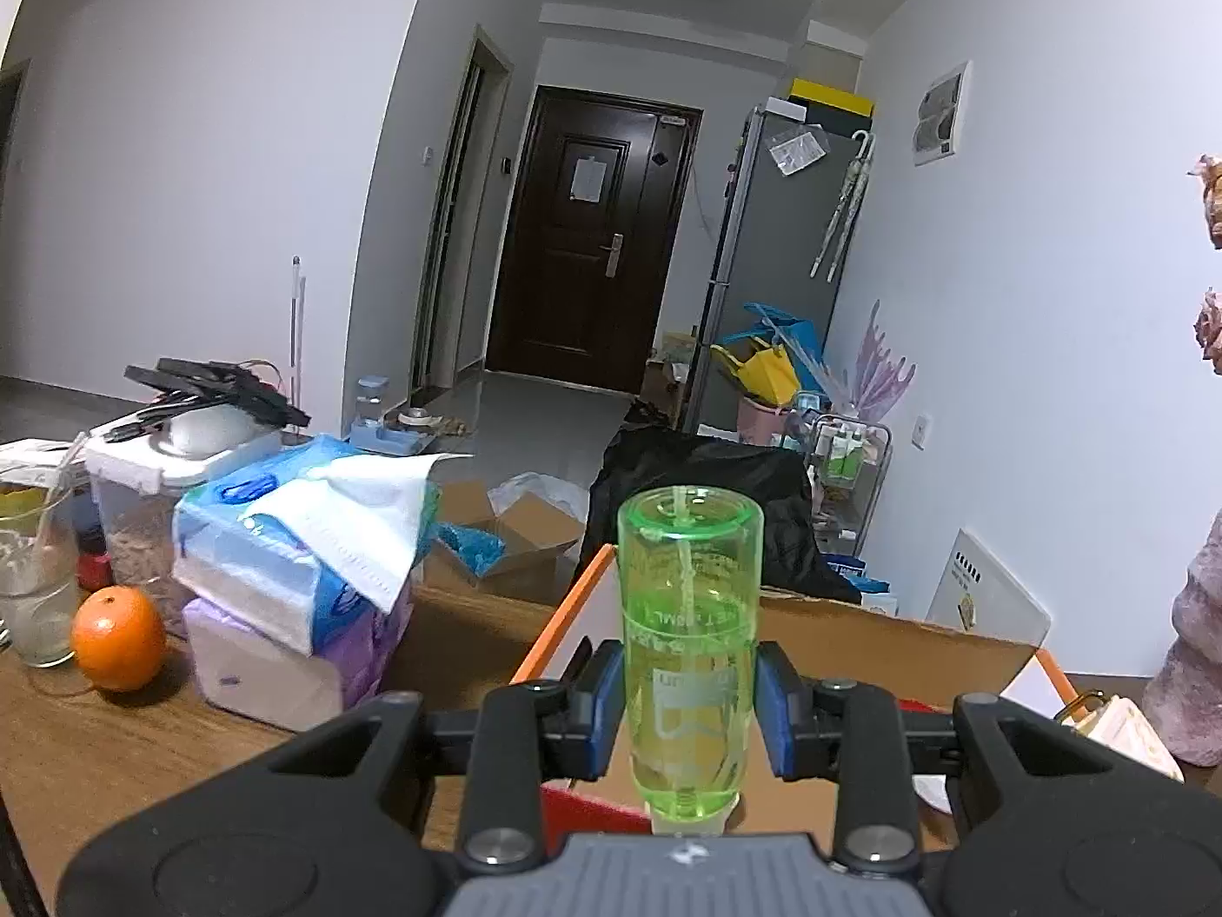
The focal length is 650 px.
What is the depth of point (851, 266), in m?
2.597
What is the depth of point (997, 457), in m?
1.311
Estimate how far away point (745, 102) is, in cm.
386.7
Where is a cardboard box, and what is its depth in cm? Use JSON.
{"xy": [533, 530], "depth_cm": 173.2}
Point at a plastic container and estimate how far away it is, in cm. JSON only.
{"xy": [687, 541], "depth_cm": 12.1}
